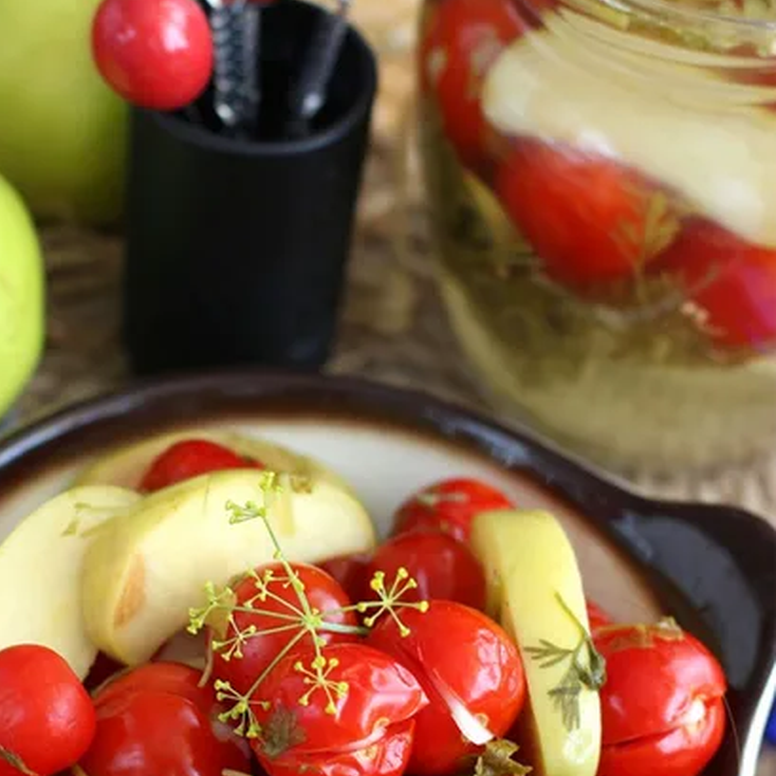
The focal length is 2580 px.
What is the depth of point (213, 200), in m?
0.601
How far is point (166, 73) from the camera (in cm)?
57.1
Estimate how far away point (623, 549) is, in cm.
57.1
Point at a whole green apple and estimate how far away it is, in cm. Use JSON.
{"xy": [46, 55], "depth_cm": 64.7}
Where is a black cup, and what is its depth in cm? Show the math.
Pixel: (245, 215)
Endpoints: (181, 370), (321, 10)
Span in the image = √((321 − 181)² + (370 − 10)²) = 386 px
True span ≈ 9.3 cm
Distance = focal length × true span / span in the image = 2580 × 9.3 / 386 = 62.2 cm
